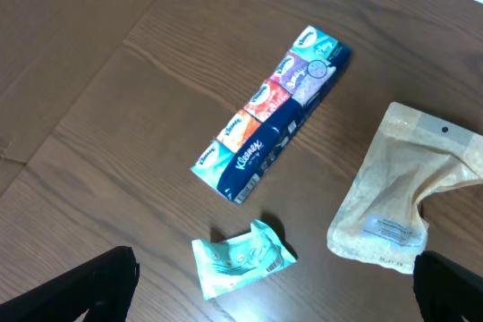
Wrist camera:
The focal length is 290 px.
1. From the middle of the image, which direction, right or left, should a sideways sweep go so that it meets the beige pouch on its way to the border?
right
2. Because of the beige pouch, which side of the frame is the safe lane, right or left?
left
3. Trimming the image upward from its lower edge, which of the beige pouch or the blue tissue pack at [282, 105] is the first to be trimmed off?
the beige pouch
